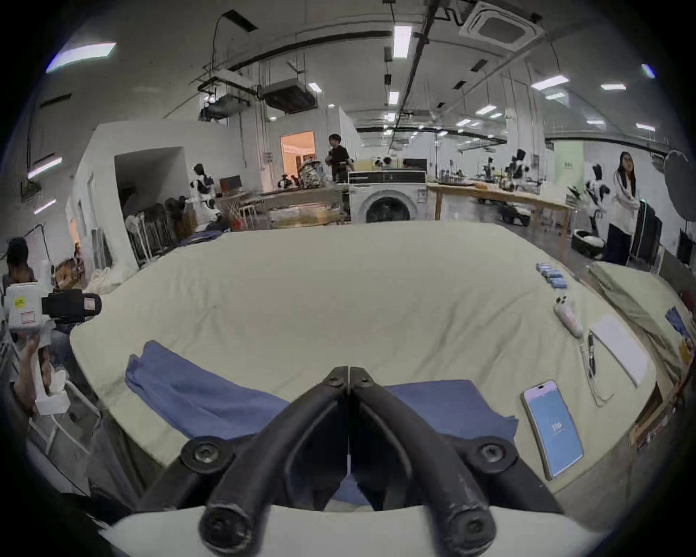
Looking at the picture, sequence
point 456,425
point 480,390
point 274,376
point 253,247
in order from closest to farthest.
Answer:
point 456,425 < point 480,390 < point 274,376 < point 253,247

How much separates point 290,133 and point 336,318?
6.985 m

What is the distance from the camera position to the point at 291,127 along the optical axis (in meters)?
5.205

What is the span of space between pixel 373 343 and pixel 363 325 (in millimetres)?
52

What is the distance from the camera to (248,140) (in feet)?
15.952

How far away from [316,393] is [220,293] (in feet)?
1.904

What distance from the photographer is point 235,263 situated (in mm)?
729

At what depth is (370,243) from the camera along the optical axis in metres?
0.797

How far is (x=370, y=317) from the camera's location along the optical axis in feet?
1.355

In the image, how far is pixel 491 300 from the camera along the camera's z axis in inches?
16.04

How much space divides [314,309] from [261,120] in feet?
23.249

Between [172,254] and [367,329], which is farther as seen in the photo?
[172,254]

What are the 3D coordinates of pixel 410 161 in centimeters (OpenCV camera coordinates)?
(237.9, -442.7, 677.4)

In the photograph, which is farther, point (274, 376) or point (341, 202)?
point (341, 202)

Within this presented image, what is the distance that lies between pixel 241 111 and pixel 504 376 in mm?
7525

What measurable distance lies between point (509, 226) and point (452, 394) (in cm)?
433.7

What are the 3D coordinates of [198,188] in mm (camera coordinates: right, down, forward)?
(-2810, -1687, 2969)

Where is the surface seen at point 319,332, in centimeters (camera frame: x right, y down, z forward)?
(-5.5, 10.4, 38.7)

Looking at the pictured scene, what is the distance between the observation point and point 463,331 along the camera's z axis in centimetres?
34.0

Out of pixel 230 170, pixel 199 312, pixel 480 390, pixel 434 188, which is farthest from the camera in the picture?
pixel 230 170

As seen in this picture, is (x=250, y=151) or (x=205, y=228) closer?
(x=205, y=228)

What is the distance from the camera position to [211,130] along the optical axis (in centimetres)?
388.5

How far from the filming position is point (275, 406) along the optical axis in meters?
0.242
